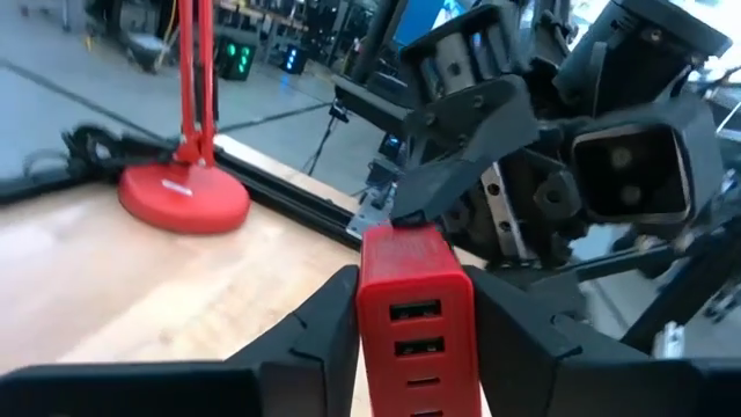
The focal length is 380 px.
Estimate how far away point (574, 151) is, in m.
0.175
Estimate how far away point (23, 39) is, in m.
2.944
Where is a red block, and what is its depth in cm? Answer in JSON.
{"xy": [415, 293], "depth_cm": 8.5}
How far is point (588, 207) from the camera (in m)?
0.180
